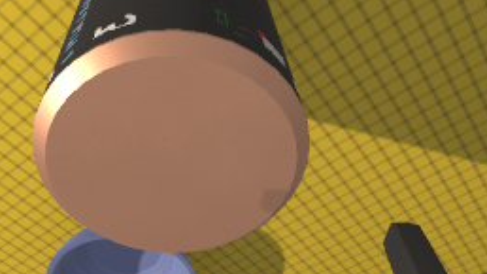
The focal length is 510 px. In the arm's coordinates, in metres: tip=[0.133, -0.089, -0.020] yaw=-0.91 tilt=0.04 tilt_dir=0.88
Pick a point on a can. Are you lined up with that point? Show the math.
Can: at (172, 97)
Going straight down, the gripper lands at: (181, 146)
Offset right in the picture ≈ -0.001 m
Offset up in the picture ≈ 0.015 m
Picture right, in the arm's axes = (cos(yaw), sin(yaw)) = (cos(-0.91), sin(-0.91)) = (0.614, -0.790)
Picture up, in the arm's axes = (-sin(yaw), cos(yaw)) = (0.790, 0.614)
Move = offset right × picture right + offset up × picture up = -0.001 × (0.614, -0.790) + 0.015 × (0.790, 0.614) = (0.011, 0.010) m
Target = tip + move = (0.133, -0.089) + (0.011, 0.010) = (0.144, -0.079) m
Length of the move = √(0.011² + 0.010²) = 0.015 m
Lined up (within 0.02 m)? 0.015 < 0.02, so yes
